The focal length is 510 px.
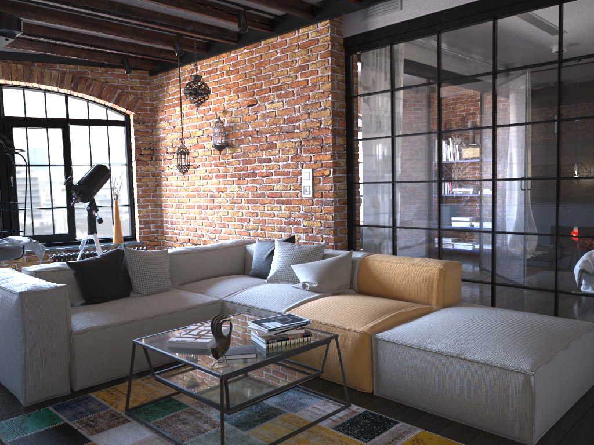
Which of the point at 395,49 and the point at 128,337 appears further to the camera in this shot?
the point at 395,49

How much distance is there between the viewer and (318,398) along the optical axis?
2851mm

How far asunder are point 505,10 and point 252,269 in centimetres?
276

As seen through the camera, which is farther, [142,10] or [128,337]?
[142,10]

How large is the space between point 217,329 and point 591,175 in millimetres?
2525

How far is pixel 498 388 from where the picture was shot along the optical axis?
2367mm

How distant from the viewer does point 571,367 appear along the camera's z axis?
258cm

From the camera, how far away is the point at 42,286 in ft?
9.65

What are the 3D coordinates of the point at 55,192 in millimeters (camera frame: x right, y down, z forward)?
(-18884, -2641, 40208)

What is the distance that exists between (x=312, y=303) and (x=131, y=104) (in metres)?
4.07

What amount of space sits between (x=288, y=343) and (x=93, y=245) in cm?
441

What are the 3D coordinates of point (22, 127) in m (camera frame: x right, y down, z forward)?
(-3.21, -1.16, 6.02)

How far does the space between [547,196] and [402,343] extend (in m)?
1.54

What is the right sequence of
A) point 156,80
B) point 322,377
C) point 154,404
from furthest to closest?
point 156,80 → point 322,377 → point 154,404

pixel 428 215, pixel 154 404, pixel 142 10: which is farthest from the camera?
pixel 142 10

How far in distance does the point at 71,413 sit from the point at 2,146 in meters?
4.31

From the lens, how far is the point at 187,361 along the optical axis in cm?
232

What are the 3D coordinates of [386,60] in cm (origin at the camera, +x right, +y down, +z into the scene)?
(73, -135, 421)

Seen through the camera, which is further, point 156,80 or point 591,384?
point 156,80

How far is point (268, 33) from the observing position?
4798mm

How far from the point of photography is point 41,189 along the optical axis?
3977cm

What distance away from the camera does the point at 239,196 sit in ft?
17.6

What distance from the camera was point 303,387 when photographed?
294 centimetres
